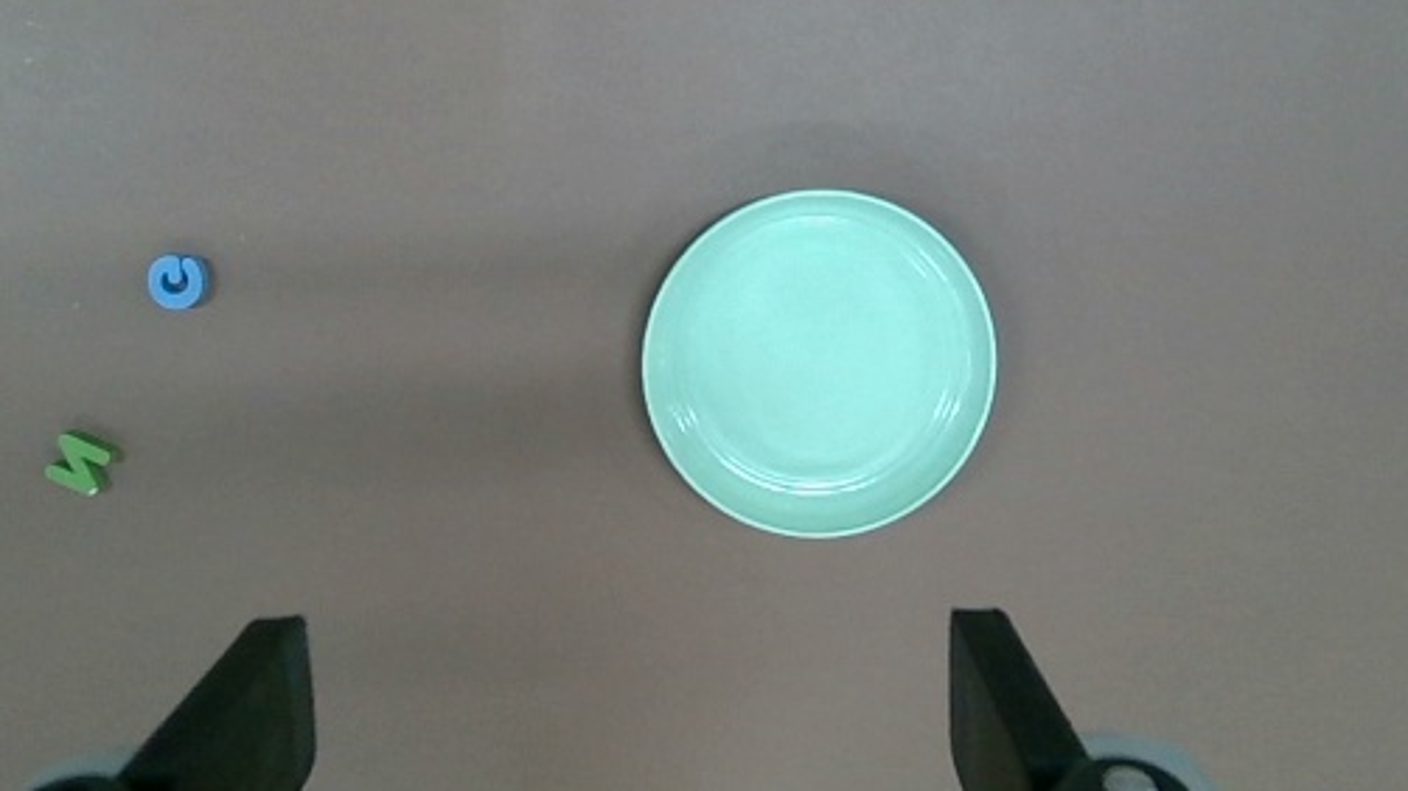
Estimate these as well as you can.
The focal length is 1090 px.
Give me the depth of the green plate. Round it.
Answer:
62 centimeters
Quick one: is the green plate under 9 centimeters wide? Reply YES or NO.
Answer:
NO
